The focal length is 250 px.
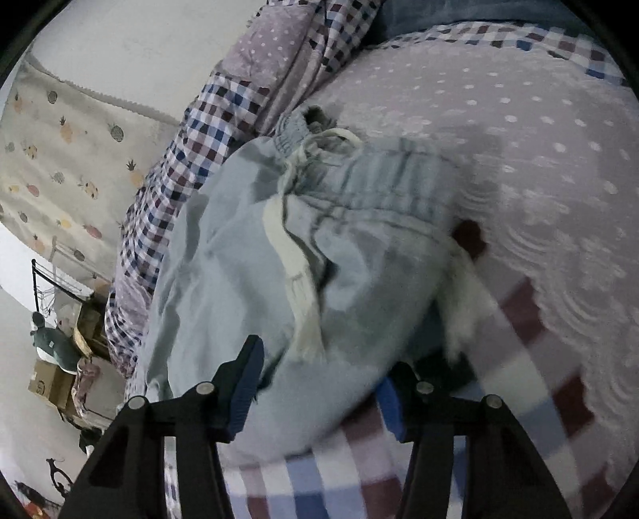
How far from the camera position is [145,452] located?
0.144ft

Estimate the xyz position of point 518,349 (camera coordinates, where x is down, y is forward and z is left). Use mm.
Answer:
(27, 67, -76)

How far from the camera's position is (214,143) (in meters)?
0.47

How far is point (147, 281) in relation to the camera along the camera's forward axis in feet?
2.12

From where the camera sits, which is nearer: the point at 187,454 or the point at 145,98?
the point at 187,454

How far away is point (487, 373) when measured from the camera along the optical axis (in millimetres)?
75

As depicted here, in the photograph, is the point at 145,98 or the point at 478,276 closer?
the point at 478,276

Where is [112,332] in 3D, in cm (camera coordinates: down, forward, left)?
(22.6, 74.4, 84.0)

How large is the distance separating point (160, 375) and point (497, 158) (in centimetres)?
47.9

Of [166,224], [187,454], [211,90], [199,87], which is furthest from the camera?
[199,87]

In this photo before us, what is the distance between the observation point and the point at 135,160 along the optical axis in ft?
2.64

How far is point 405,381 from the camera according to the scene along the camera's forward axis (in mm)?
80

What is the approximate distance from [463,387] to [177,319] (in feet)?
1.32

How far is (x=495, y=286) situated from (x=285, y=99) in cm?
55.4

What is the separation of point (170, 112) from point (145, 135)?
0.16 meters

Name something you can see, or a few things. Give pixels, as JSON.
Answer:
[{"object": "lilac dotted panel", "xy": [519, 132]}, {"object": "flat cream drawstring", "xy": [296, 256]}]

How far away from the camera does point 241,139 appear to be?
1.537 feet

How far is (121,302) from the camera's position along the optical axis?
2.212ft
